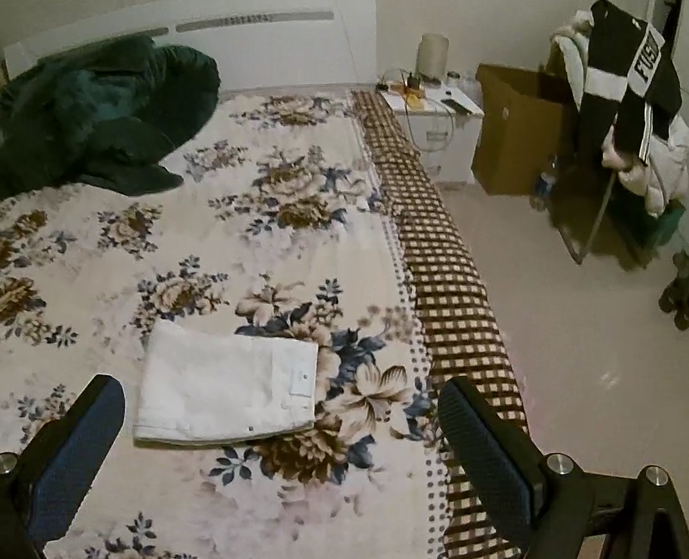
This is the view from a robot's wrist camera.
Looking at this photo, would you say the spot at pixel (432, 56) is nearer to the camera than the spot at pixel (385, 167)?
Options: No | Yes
No

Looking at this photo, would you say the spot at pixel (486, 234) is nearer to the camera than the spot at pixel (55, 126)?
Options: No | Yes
No

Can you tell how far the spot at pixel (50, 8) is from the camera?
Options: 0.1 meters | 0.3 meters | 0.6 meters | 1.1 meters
1.1 meters

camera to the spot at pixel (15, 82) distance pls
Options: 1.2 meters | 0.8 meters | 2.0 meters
1.2 meters

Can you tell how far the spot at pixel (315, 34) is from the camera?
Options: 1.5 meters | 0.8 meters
1.5 meters

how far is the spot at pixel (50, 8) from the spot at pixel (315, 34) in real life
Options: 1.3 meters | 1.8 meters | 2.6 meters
1.3 meters

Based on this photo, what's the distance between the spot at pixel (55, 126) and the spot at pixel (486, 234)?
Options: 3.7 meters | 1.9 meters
1.9 meters

